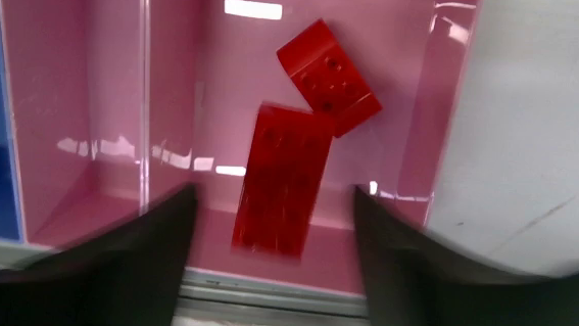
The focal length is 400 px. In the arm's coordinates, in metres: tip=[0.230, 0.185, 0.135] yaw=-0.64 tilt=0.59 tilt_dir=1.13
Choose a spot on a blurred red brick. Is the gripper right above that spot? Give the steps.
Blurred red brick: pixel (281, 177)
Spot straight below the gripper: (279, 177)
Gap right in the picture ≈ 0.000 m
Gap up in the picture ≈ 0.000 m
Picture right, in the arm's axes = (cos(yaw), sin(yaw)) = (cos(-0.64), sin(-0.64)) = (0.802, -0.597)
Picture up, in the arm's axes = (-sin(yaw), cos(yaw)) = (0.597, 0.802)
Move = gap right * picture right + gap up * picture up = 0.000 * (0.802, -0.597) + 0.000 * (0.597, 0.802) = (0.000, 0.000) m
Goal = tip + move = (0.230, 0.185) + (0.000, 0.000) = (0.230, 0.185) m
Length of the move = sqrt(0.000^2 + 0.000^2) = 0.000 m
Lined up (within 0.02 m)? 0.000 < 0.02, so yes
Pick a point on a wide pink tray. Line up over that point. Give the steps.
Wide pink tray: pixel (408, 32)
Spot straight below the gripper: (279, 177)
Gap right in the picture ≈ 0.060 m
Gap up in the picture ≈ 0.055 m
Picture right, in the arm's axes = (cos(yaw), sin(yaw)) = (cos(-0.64), sin(-0.64)) = (0.802, -0.597)
Picture up, in the arm's axes = (-sin(yaw), cos(yaw)) = (0.597, 0.802)
Move = gap right * picture right + gap up * picture up = 0.060 * (0.802, -0.597) + 0.055 * (0.597, 0.802) = (0.081, 0.008) m
Goal = tip + move = (0.230, 0.185) + (0.081, 0.008) = (0.311, 0.193) m
Length of the move = sqrt(0.081^2 + 0.008^2) = 0.081 m
Lined up already (within 0.02 m)? 0.081 >= 0.02, so no
